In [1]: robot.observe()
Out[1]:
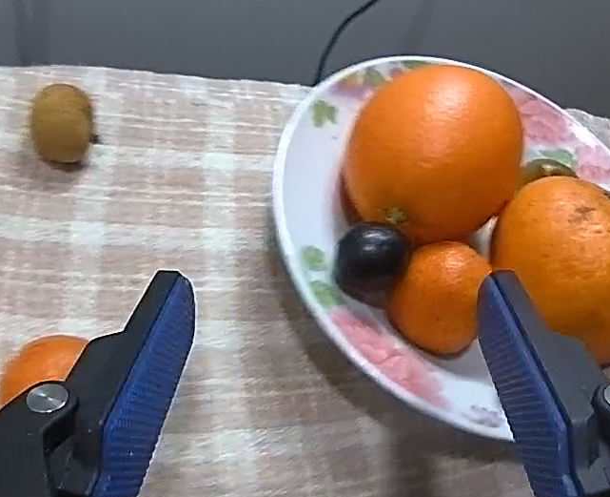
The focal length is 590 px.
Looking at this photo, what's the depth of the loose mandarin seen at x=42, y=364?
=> About 0.14 m.
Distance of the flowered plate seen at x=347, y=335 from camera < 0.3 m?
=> Yes
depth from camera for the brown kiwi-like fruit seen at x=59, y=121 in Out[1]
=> Maybe 0.20 m.
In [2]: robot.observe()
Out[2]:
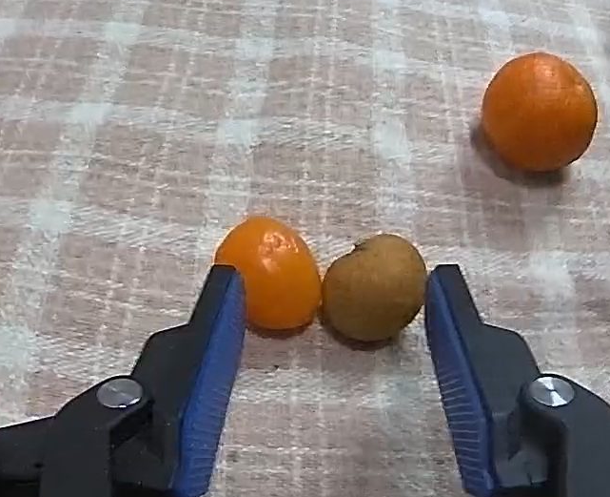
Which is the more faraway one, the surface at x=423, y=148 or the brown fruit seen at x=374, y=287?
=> The surface at x=423, y=148 is further.
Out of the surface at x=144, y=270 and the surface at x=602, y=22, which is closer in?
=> Going with the surface at x=144, y=270.
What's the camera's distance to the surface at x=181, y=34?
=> 0.19 m, roughly.
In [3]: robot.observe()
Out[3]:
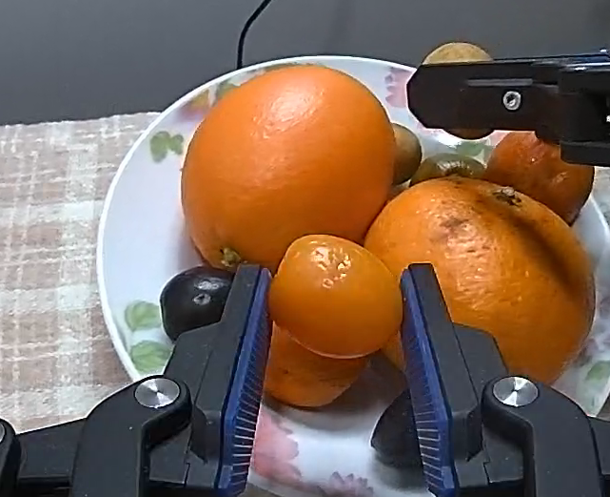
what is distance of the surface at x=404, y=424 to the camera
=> Estimated at 0.15 m.
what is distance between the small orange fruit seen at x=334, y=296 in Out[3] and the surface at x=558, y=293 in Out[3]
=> Best guess: 0.07 m.
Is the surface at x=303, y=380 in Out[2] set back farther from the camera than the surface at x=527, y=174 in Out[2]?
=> No
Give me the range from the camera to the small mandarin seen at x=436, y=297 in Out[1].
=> Around 0.18 m.
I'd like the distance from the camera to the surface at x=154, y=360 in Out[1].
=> It's about 0.10 m away.
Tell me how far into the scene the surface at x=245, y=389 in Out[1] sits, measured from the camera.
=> 0.19 m, roughly.
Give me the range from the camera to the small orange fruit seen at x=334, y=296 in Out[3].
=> 0.12 m, roughly.
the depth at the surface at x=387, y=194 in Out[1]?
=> The surface at x=387, y=194 in Out[1] sits about 0.19 m away.
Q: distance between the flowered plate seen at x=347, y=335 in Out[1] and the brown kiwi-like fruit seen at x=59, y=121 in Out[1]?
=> Estimated: 0.13 m.
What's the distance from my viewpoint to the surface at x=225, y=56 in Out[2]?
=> The depth is 0.19 m.
